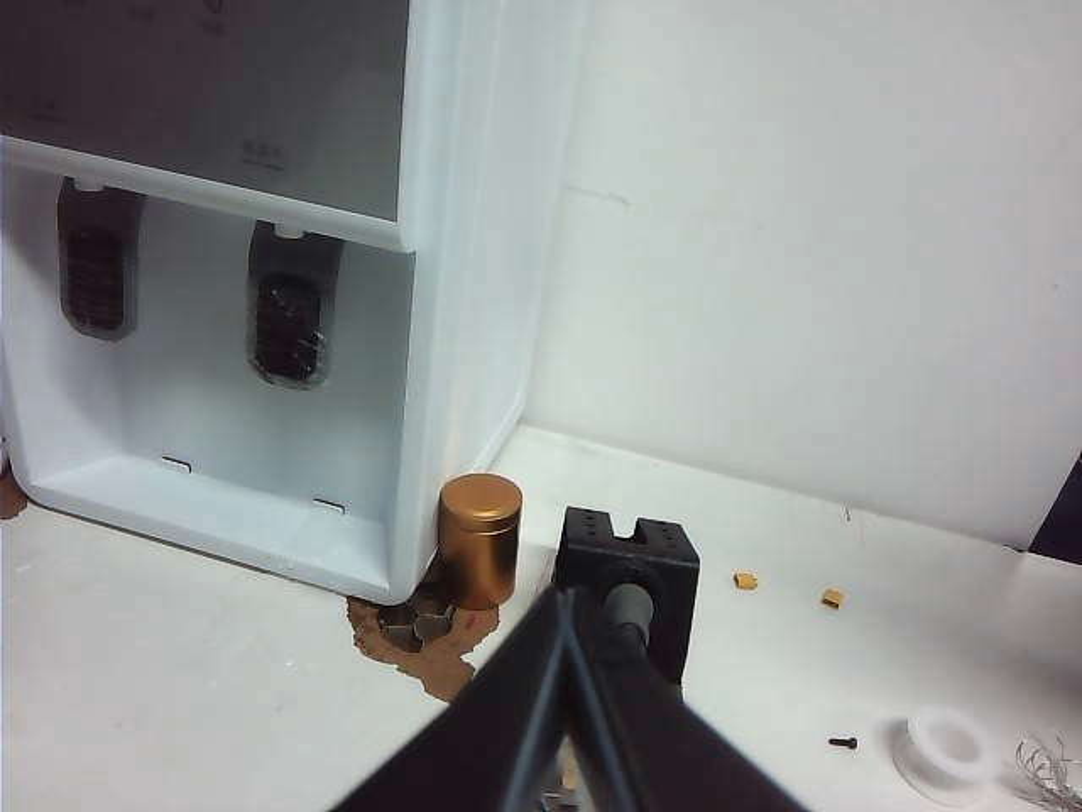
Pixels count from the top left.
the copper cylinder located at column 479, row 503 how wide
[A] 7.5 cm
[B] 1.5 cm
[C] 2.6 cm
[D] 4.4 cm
D
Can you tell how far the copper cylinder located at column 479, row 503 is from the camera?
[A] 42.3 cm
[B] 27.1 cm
A
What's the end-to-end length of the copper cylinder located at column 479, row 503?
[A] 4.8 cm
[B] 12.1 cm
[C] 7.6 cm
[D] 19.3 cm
C
